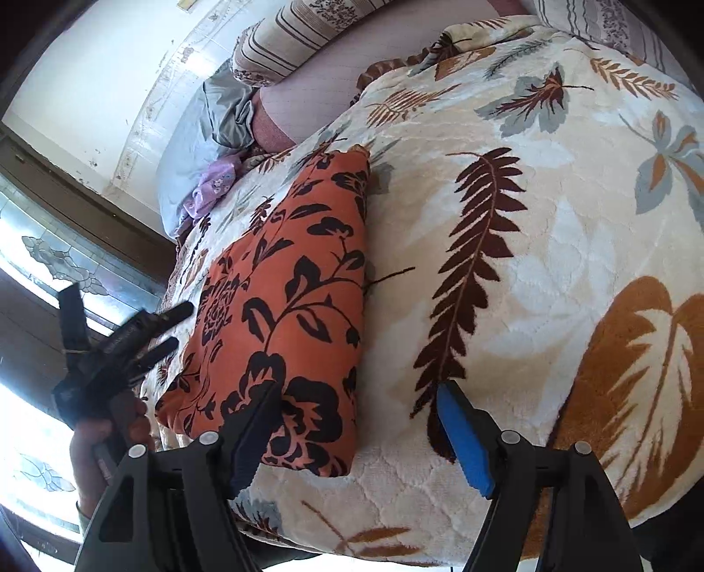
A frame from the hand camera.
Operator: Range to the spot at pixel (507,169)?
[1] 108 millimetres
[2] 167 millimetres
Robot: 2
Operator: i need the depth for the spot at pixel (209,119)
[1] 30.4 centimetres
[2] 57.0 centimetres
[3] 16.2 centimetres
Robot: 2
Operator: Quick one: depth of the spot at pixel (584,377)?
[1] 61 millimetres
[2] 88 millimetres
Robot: 2
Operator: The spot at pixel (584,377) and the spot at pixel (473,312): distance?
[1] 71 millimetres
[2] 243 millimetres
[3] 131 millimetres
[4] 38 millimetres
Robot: 1
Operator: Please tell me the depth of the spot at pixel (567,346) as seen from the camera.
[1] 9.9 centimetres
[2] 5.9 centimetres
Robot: 1
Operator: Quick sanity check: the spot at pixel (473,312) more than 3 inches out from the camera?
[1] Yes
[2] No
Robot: 1
